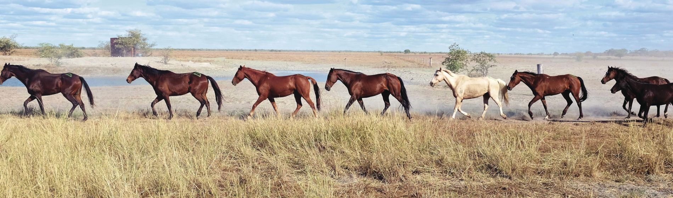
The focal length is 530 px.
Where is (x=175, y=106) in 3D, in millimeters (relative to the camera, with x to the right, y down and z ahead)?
(-4886, 220, 16094)

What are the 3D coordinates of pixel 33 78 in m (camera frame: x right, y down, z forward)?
(-7.22, -0.49, 12.62)

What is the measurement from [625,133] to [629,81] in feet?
9.66

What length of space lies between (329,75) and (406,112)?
199 centimetres

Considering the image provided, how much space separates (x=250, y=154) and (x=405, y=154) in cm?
217

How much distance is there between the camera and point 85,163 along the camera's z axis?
20.7 feet

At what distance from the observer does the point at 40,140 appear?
25.1 feet

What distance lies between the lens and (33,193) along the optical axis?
5219 mm

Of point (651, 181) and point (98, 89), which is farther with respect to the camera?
point (98, 89)

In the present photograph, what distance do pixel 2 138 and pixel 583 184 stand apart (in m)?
8.03

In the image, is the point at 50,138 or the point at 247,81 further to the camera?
the point at 247,81

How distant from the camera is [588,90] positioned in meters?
20.9

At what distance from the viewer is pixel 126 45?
4766 centimetres

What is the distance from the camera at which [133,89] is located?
20.5 metres

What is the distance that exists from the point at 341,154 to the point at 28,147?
4.25 metres

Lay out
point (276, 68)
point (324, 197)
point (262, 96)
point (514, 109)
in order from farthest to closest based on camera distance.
point (276, 68) > point (514, 109) > point (262, 96) > point (324, 197)

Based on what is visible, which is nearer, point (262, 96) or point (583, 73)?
point (262, 96)

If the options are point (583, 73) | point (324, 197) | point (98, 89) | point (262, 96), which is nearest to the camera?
point (324, 197)

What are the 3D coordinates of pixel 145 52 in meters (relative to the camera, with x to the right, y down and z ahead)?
(-17.97, -4.35, 49.88)

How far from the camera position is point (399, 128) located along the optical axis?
8125 mm

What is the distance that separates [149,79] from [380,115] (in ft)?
21.3

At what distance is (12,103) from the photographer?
1647 centimetres

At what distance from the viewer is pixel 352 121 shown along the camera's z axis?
8.40 m
